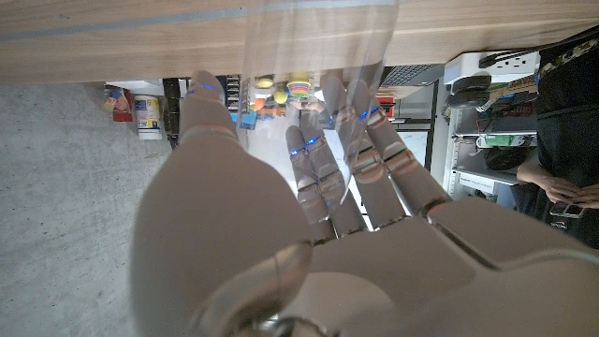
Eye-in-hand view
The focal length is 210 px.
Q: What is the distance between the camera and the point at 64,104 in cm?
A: 82.9 cm
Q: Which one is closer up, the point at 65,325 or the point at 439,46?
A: The point at 439,46
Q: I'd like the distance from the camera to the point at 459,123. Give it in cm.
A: 189.2 cm
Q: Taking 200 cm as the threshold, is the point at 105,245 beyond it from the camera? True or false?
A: False
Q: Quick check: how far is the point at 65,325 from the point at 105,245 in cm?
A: 29.4 cm
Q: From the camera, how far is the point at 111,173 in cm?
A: 101.1 cm
